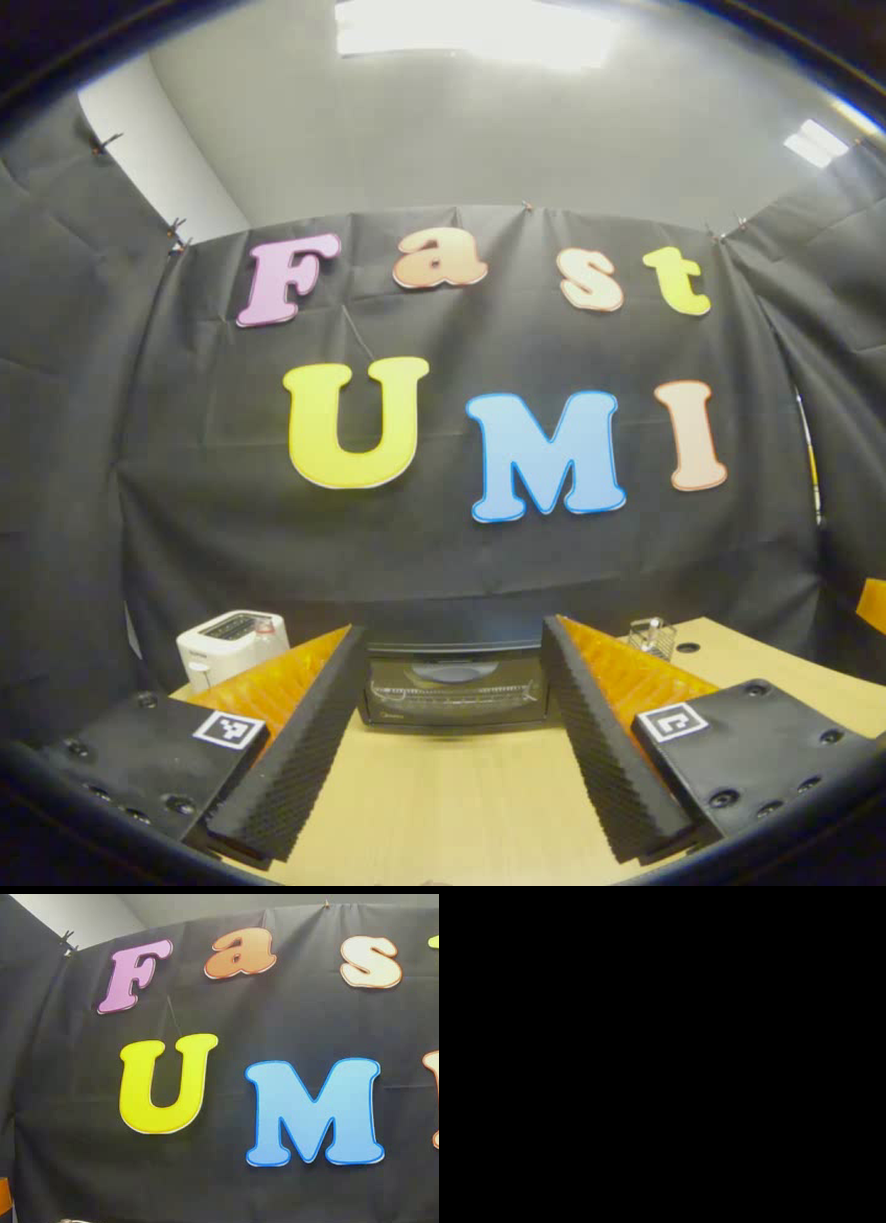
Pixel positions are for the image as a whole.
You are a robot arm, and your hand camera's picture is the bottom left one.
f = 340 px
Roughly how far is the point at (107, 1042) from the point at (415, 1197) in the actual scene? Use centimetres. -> Approximately 105.1 centimetres
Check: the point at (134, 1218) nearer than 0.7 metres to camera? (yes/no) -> No
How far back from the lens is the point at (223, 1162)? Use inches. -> Approximately 31.7 inches
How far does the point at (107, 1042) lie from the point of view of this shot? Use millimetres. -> Approximately 1110 millimetres
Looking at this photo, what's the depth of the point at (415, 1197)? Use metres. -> Approximately 0.594 metres
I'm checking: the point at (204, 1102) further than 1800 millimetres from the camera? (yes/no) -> No
